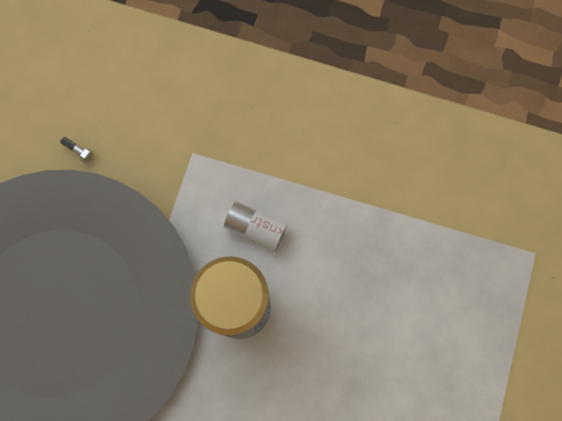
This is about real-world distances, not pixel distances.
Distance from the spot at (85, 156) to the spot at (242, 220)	0.157 m
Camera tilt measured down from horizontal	77°
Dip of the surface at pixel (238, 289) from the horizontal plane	0°
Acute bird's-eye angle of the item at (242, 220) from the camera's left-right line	25°
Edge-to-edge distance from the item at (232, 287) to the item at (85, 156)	0.167 m
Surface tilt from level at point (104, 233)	18°
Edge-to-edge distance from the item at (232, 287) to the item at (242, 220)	0.030 m
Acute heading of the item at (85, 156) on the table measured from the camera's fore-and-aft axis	58°
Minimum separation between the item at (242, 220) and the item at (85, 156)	0.138 m
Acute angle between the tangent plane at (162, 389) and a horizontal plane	8°
